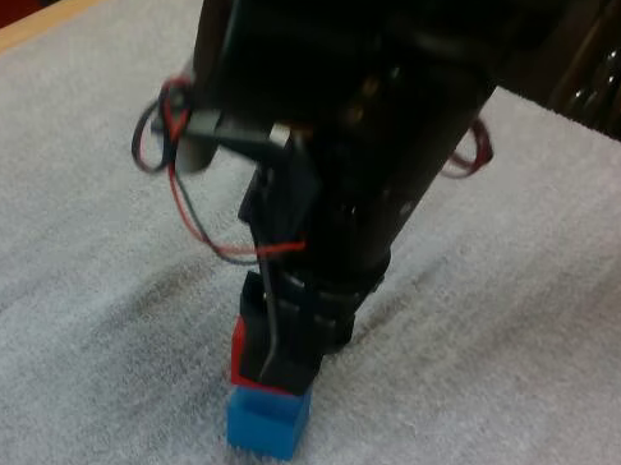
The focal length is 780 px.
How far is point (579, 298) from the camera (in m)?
0.508
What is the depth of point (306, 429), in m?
0.441
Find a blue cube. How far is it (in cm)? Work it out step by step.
Position in the image: (266, 424)
Edges: (227, 422), (305, 425)
Span in the image = √((305 - 227)² + (425 - 422)²) = 78 px
Real span ≈ 4.2 cm
Distance = focal length × real span / span in the image = 780 × 4.2 / 78 = 42.0 cm
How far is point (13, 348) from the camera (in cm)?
47.1
